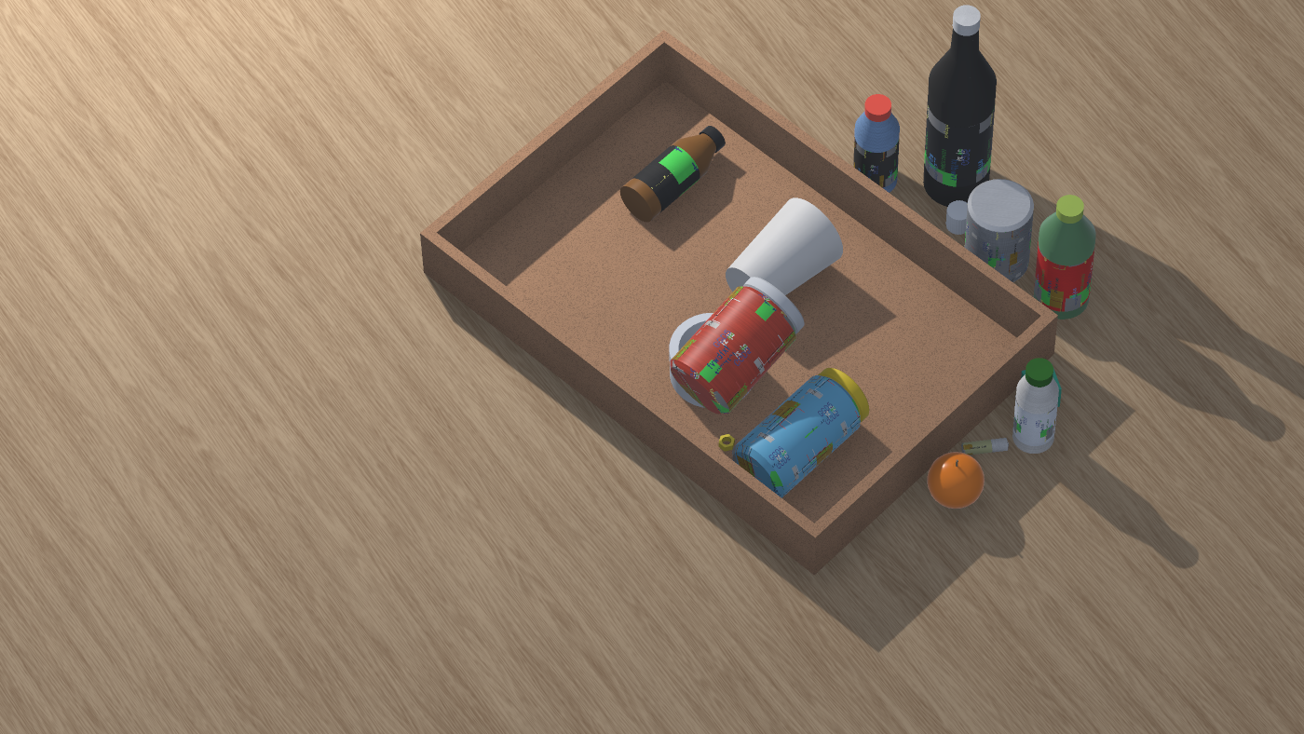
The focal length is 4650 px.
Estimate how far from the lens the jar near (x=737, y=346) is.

Its depth is about 5.1 metres.

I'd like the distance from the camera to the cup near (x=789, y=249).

Depth: 5.2 metres.

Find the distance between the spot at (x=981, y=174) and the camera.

Its depth is about 5.3 metres.

